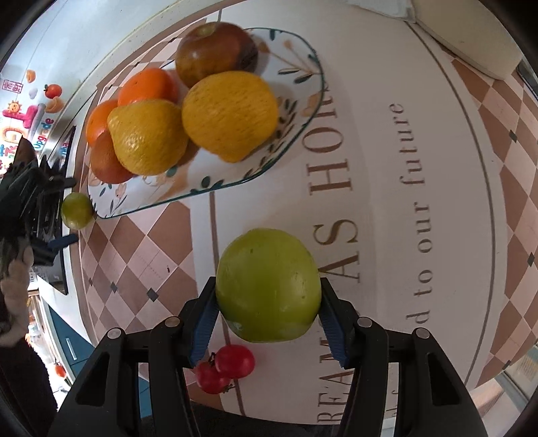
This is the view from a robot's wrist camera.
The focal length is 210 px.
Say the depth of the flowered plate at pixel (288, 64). 0.123 m
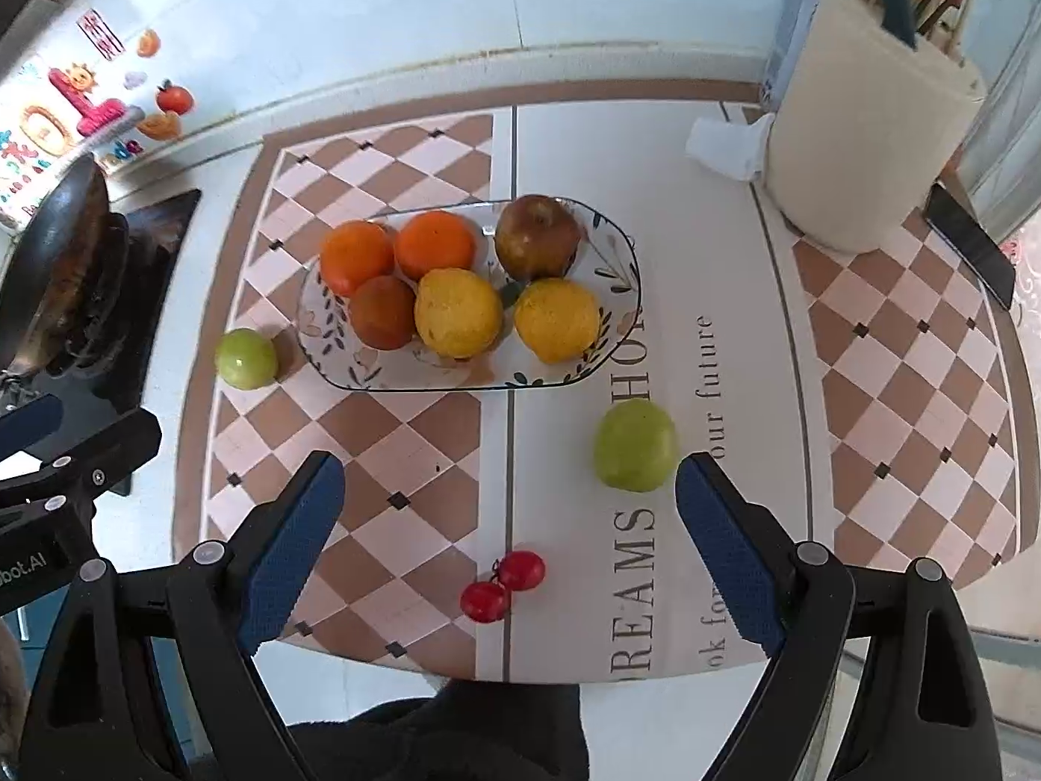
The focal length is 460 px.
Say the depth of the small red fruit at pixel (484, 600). 0.268 m
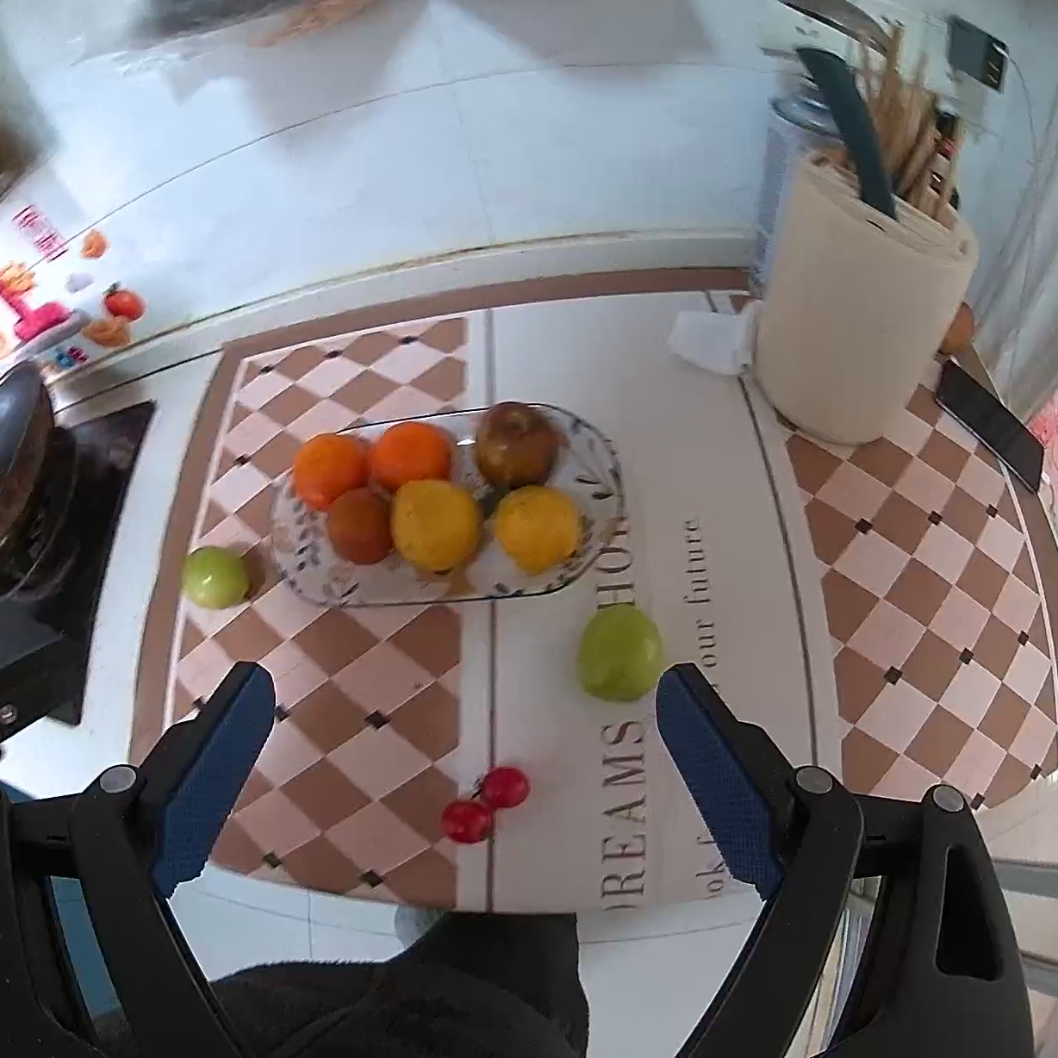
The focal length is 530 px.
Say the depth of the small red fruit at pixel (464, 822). 0.299 m
